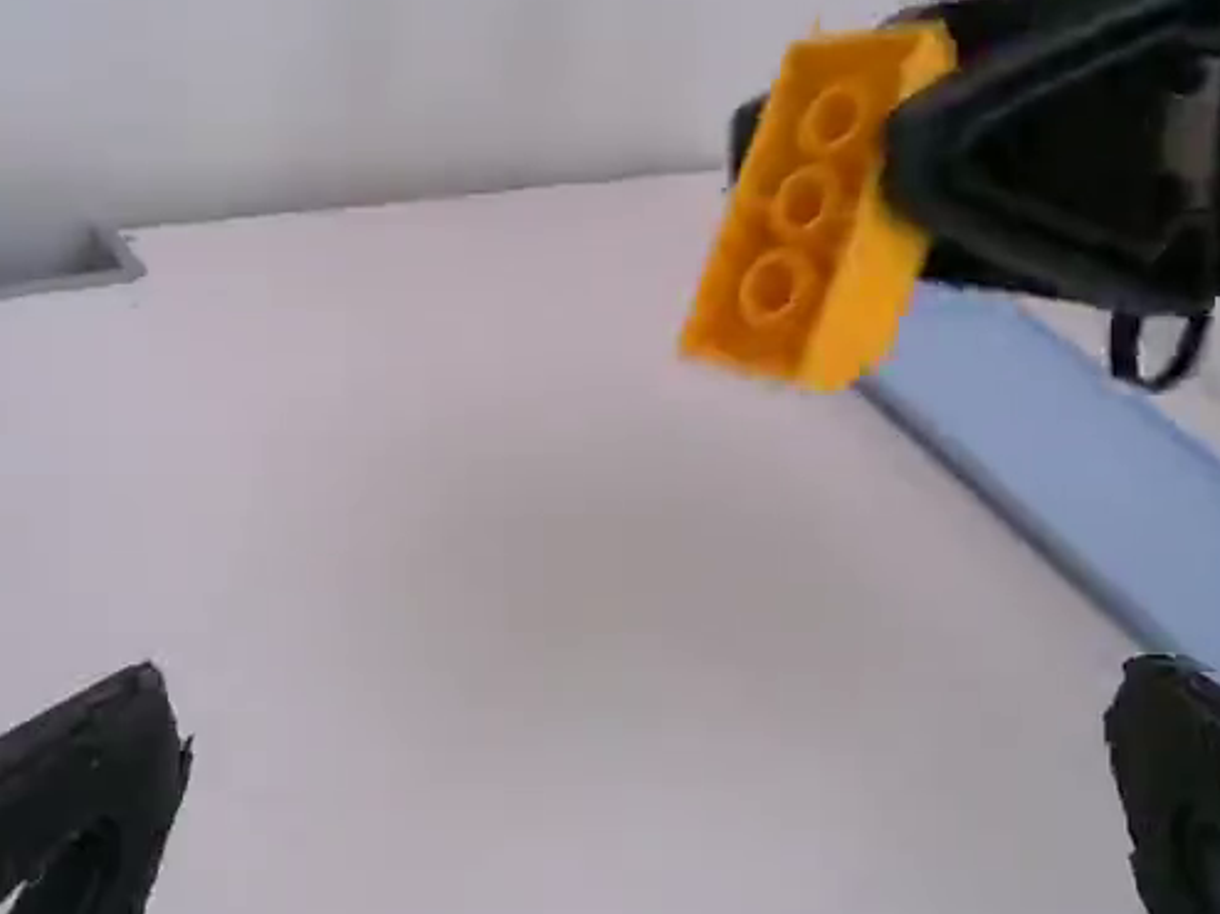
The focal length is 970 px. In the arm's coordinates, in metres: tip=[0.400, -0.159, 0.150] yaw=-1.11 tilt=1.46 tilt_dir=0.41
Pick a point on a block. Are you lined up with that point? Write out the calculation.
Block: pixel (801, 221)
Where the gripper would land if lowered vertically: below the picture
Gap right in the picture ≈ 0.021 m
Gap up in the picture ≈ 0.091 m
Picture right, in the arm's axes = (cos(yaw), sin(yaw)) = (cos(-1.11), sin(-1.11)) = (0.445, -0.896)
Picture up, in the arm's axes = (-sin(yaw), cos(yaw)) = (0.896, 0.445)
Move = gap right × picture right + gap up × picture up = 0.021 × (0.445, -0.896) + 0.091 × (0.896, 0.445) = (0.091, 0.022) m
Target = tip + move = (0.400, -0.159) + (0.091, 0.022) = (0.491, -0.137) m
Distance to move = √(0.091² + 0.022²) = 0.094 m
Lined up (within 0.02 m)? 0.094 ≥ 0.02, so no
